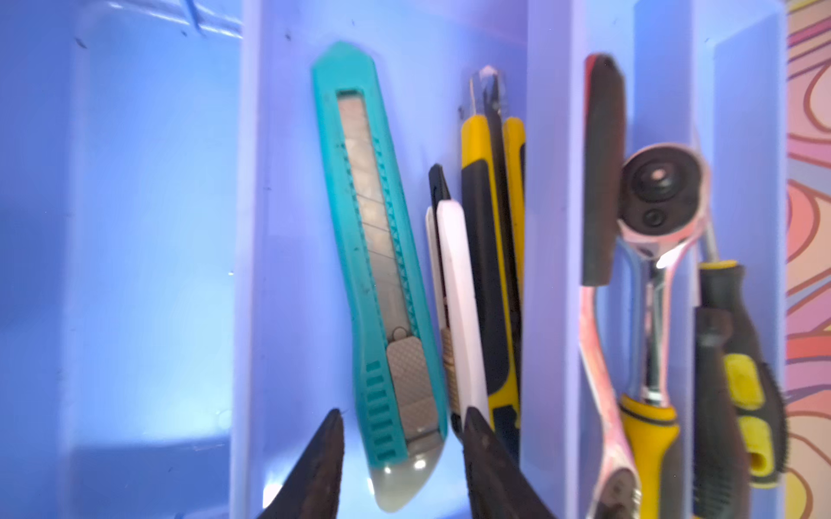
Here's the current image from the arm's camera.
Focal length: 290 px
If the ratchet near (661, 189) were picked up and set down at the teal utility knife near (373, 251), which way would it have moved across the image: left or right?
left
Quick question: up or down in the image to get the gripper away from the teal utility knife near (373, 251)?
down
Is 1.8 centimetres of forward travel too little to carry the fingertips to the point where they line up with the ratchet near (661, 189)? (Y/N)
Y
